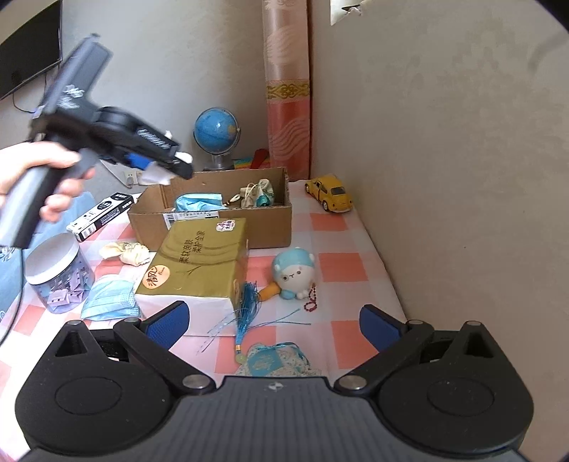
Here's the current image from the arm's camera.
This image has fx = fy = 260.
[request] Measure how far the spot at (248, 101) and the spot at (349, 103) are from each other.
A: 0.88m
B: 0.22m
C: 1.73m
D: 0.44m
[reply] A
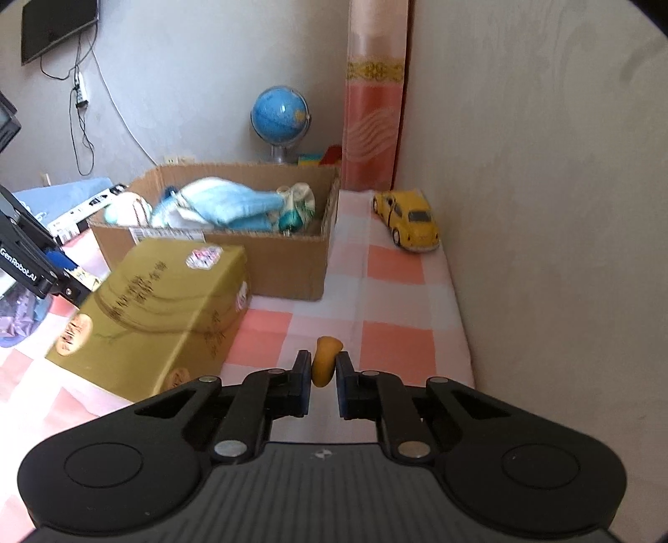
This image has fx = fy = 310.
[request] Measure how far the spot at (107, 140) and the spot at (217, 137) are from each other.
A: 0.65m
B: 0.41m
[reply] A
